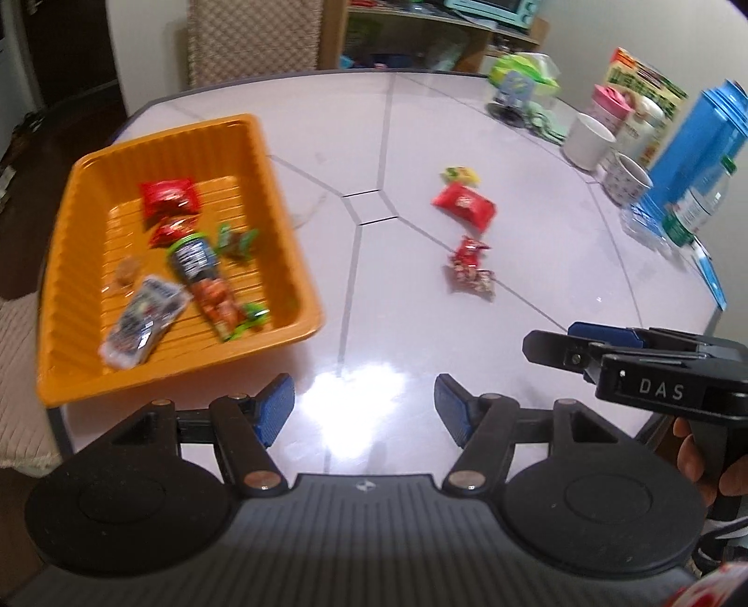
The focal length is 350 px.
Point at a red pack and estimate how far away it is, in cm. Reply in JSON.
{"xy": [458, 199], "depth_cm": 37.7}
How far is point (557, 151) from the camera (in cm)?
54.6
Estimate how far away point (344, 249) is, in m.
0.339
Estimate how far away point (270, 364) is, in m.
0.267
